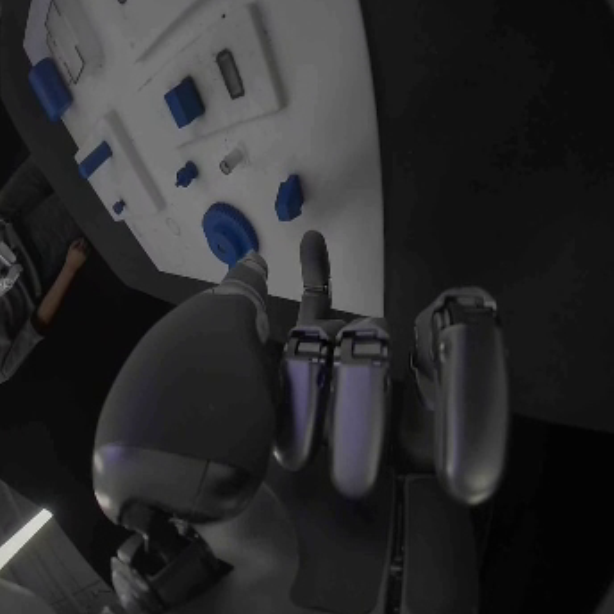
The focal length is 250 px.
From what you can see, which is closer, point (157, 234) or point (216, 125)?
point (216, 125)

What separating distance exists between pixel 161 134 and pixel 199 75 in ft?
0.26

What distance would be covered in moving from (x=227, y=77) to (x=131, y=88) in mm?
113

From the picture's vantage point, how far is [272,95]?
0.11 meters

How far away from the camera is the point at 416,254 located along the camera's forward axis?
0.551 feet

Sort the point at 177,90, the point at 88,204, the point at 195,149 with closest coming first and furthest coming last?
the point at 177,90, the point at 195,149, the point at 88,204

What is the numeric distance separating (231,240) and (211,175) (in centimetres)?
4.9

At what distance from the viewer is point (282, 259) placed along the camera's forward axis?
0.22 metres

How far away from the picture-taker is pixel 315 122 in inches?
4.98

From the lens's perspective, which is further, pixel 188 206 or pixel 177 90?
pixel 188 206

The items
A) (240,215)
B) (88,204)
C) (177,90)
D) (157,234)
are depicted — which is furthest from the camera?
(88,204)

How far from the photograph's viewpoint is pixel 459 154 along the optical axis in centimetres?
11.1

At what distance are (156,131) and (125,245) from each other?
312 mm

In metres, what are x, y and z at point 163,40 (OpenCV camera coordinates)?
(-0.091, -0.147, 0.105)

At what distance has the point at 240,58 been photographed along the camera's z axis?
10.2 cm

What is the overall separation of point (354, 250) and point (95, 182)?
346 millimetres

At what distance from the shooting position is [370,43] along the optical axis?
9.2 cm

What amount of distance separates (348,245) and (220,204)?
117mm

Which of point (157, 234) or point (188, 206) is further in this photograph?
point (157, 234)

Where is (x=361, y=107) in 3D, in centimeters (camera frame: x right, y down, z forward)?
(3.2, -8.4, 11.2)

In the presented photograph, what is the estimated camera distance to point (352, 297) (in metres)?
0.22

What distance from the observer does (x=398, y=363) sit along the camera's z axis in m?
0.26

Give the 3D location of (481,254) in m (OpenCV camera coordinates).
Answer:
(0.121, -0.027, 0.144)
